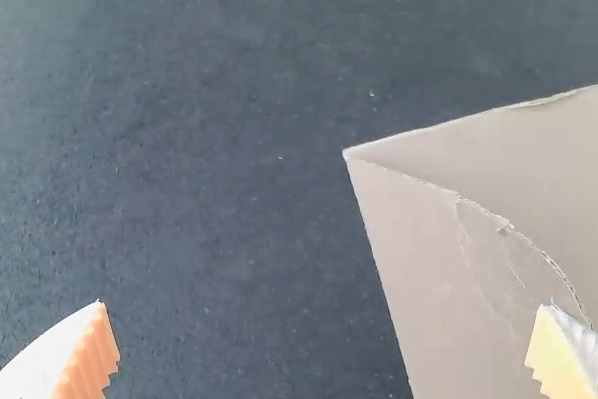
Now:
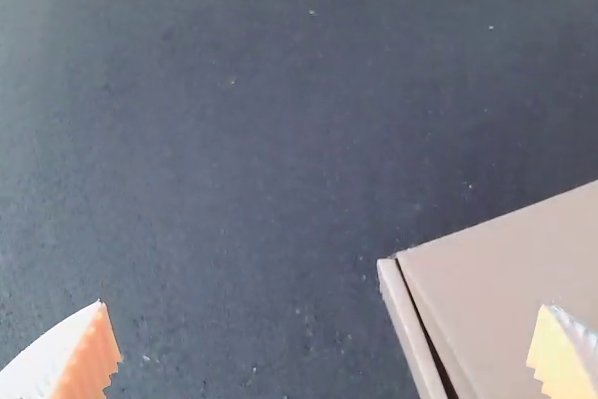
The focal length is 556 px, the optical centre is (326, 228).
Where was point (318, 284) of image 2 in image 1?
[345, 395]
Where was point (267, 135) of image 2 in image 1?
[310, 229]
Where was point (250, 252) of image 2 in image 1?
[279, 351]
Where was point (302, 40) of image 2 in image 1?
[357, 129]
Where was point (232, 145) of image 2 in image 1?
[272, 232]
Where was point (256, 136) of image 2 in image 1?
[298, 228]
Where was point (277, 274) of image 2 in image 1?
[305, 379]
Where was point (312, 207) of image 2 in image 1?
[348, 316]
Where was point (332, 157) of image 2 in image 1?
[374, 267]
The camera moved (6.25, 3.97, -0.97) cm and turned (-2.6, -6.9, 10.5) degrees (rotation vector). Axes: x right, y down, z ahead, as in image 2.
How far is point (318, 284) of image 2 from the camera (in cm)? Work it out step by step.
Match in image 1: (345, 395)
Lens distortion: too large to triangulate
Depth by eye ≈ 29.1 cm
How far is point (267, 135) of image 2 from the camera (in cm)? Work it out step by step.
Match in image 1: (310, 229)
Lens distortion: small
With the camera's turn undone = (310, 229) rotated by (2.6, 6.9, -10.5) degrees = (375, 201)
Shift in x = 375 − 267 = 108 px
Pixels from centre = 375 − 326 = 49 px
Depth = (focal length × move right − pixels from centre × move ahead) ÷ shift = (556 × 6.25 − 49 × (-0.97)) ÷ 108 = (3475 − (-47.53)) ÷ 108 = 3522.53 ÷ 108 = 32.6 cm
